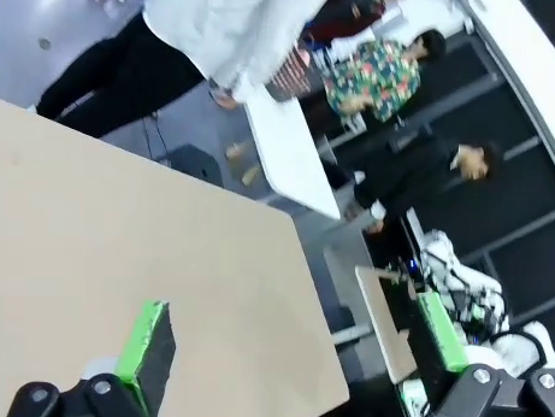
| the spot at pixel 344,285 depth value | 352 centimeters |
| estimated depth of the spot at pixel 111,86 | 132 centimeters |
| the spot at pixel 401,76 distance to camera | 266 centimeters |
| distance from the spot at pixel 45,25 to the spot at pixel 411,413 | 272 centimeters |
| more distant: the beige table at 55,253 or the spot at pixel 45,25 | the spot at pixel 45,25 |
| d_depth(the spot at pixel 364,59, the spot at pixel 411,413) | 83 centimeters |
